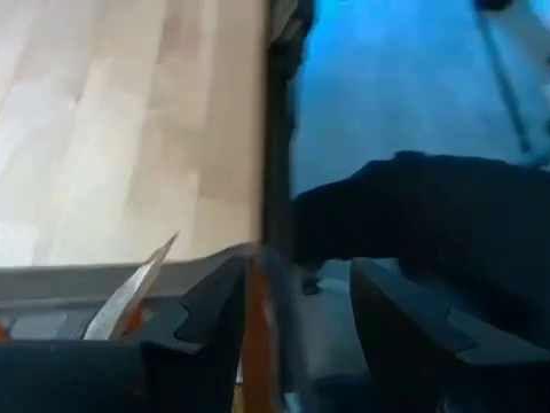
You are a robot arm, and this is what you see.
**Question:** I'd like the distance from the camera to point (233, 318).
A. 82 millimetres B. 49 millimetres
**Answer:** A

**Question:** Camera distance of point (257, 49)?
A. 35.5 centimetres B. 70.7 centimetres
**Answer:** A

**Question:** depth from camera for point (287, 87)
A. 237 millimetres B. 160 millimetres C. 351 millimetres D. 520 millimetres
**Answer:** C

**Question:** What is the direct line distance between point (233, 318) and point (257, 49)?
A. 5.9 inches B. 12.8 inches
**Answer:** B

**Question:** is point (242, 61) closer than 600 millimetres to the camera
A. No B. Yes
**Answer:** B

